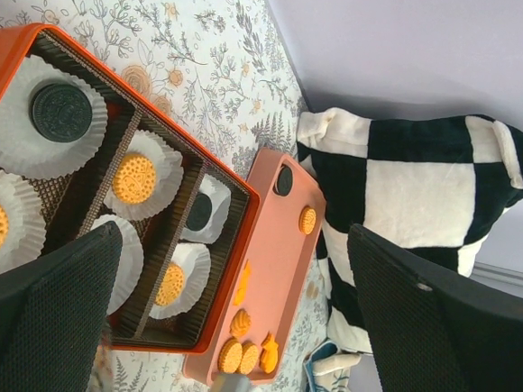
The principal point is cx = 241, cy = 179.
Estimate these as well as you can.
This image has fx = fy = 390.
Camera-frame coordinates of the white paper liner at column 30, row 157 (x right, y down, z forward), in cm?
(-16.1, -1.7, 29.4)
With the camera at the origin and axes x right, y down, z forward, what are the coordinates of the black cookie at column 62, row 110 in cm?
(-13.9, -5.4, 30.0)
